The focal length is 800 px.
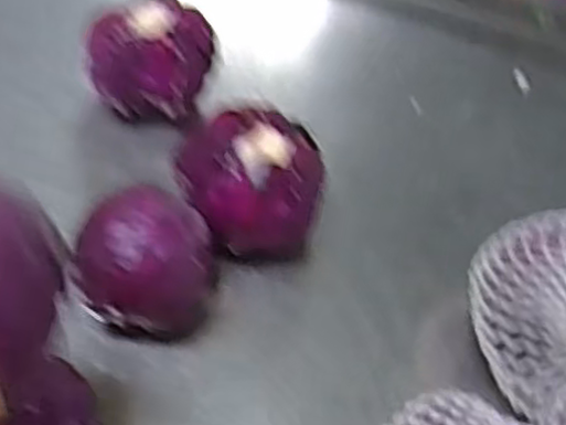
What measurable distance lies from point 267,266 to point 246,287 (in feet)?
0.083

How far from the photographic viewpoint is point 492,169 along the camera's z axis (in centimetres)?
73.8

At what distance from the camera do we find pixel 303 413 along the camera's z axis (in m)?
0.567

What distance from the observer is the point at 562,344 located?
531 mm

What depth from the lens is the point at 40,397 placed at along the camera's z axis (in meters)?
0.450

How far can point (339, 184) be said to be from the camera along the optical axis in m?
0.692

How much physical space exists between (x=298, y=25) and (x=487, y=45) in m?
0.189

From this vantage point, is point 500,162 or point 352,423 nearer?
point 352,423

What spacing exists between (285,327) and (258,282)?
0.137 feet

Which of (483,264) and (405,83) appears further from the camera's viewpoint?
(405,83)

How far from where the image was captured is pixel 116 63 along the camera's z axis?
0.631 metres

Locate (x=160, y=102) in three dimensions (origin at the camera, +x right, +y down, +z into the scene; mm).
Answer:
(-101, -91, 646)

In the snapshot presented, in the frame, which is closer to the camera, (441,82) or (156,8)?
(156,8)

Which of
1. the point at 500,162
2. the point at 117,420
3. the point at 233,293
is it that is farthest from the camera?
the point at 500,162

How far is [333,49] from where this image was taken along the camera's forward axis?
76.9 centimetres

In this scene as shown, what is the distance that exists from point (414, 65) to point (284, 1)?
14.4cm

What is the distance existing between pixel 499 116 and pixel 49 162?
42.2cm

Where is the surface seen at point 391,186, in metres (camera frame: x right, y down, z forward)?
(0.093, -0.023, 0.705)

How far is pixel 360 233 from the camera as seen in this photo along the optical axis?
66.7 cm

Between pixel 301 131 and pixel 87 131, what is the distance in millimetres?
191

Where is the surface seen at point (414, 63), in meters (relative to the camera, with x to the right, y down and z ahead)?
(0.125, -0.143, 0.776)

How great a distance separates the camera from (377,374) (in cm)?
60.0

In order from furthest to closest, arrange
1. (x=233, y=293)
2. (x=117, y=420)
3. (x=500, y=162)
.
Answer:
(x=500, y=162), (x=233, y=293), (x=117, y=420)
